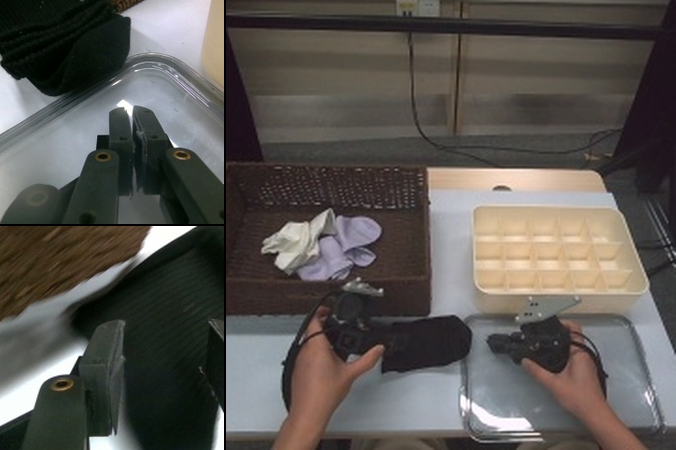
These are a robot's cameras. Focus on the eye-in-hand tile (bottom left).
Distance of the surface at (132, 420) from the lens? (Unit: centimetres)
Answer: Depth: 14 cm.
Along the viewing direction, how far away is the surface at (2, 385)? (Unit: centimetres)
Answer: Estimated at 13 cm.
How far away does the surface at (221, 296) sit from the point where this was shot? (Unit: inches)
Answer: 6 in from the camera.
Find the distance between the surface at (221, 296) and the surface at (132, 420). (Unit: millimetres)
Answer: Estimated: 89 mm.
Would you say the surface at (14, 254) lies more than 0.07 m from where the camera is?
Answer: yes
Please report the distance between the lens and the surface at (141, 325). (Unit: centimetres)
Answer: Around 12 cm.
